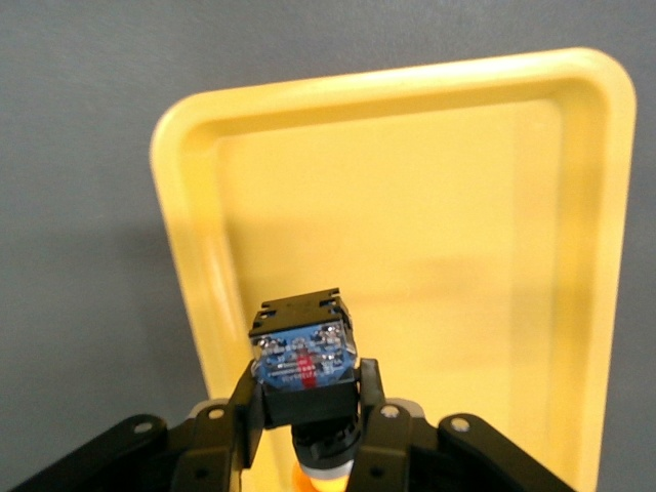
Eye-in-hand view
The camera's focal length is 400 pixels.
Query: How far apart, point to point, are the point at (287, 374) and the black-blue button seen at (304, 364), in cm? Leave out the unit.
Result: 0.7
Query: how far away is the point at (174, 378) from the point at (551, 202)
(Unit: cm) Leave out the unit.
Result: 29.3
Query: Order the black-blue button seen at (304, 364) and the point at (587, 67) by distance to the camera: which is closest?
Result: black-blue button seen at (304, 364)
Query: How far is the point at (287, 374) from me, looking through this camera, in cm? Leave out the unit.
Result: 13.8
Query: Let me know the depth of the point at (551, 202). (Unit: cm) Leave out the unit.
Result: 25.5
